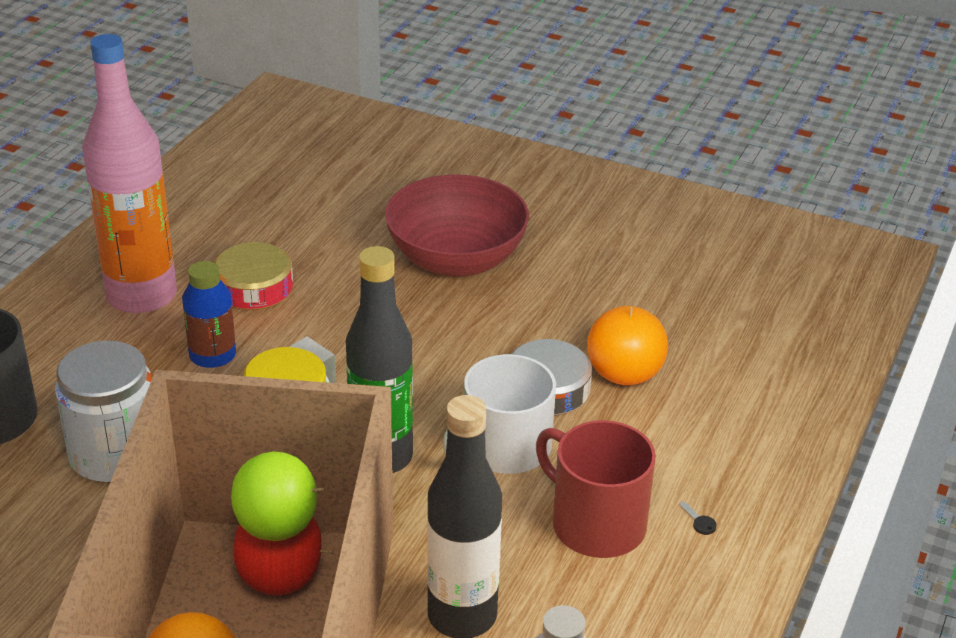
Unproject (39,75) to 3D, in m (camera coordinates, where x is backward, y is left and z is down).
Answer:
(-3.513, 0.997, -0.553)

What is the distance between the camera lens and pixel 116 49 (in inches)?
58.34

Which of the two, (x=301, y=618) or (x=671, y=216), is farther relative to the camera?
(x=671, y=216)

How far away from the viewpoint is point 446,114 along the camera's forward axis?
11.197ft

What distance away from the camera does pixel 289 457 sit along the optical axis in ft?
4.109

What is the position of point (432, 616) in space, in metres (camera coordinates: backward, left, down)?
(-1.302, 0.039, 0.251)

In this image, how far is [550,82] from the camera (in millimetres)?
3537

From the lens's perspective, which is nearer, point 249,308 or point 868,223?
point 249,308

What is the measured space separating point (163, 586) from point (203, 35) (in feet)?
7.564

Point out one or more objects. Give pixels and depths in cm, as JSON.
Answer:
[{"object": "key", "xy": [700, 521], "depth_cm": 140.8}, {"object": "bottle", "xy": [208, 317], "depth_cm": 153.3}]

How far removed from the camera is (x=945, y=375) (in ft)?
3.947

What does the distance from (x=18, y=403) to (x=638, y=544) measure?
60.0 cm

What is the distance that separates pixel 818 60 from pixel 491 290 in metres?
2.191

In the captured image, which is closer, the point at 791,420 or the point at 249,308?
the point at 791,420

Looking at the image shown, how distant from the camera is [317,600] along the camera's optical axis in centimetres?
132.4

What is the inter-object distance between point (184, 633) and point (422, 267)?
601 millimetres

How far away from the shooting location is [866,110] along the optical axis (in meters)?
3.467

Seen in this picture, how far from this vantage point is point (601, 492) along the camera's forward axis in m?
1.326
